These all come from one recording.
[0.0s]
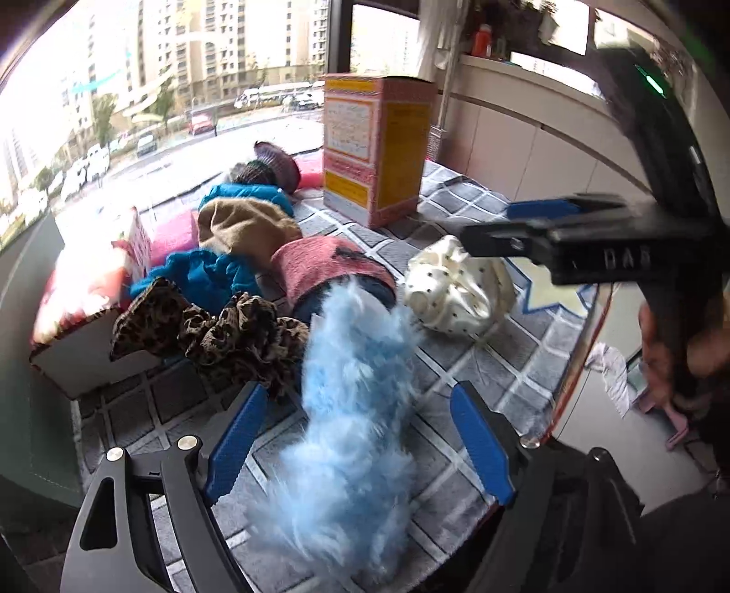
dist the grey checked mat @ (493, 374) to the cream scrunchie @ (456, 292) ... 2.4 inches
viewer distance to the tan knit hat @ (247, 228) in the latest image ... 6.5 inches
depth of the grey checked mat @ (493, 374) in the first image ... 6.5 inches
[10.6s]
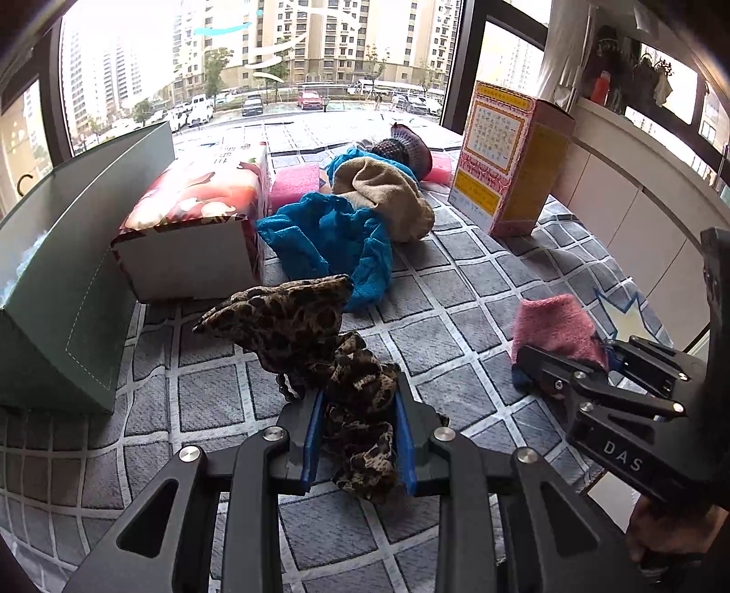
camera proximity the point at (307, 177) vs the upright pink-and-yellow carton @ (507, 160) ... The upright pink-and-yellow carton @ (507, 160)
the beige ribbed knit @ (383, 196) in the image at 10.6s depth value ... 6.5 inches
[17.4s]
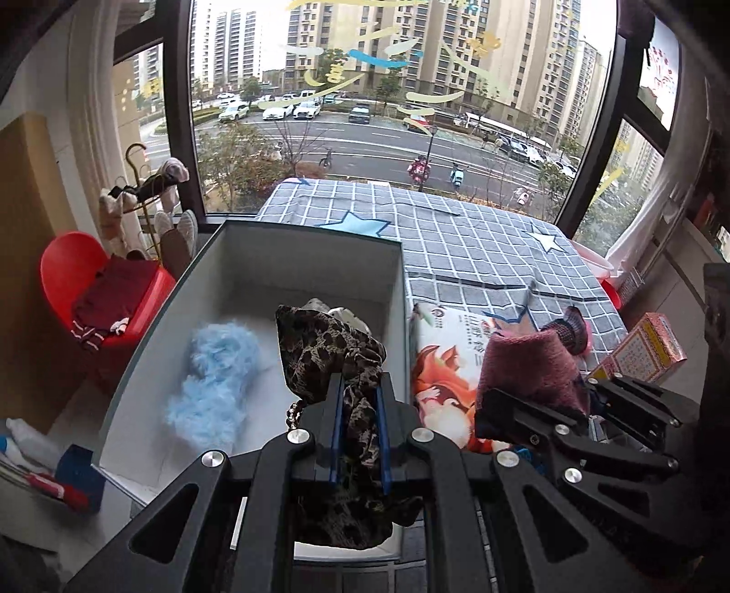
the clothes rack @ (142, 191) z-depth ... 26.6 inches
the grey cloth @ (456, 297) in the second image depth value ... 7.4 inches
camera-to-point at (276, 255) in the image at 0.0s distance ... 6.6 inches
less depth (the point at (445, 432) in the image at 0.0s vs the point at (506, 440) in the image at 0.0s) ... The point at (506, 440) in the image at 0.0s
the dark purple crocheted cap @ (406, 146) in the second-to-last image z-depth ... 10.5 inches
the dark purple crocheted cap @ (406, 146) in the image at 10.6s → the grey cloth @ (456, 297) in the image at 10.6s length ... 7.4 inches
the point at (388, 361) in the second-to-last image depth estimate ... 6.1 inches
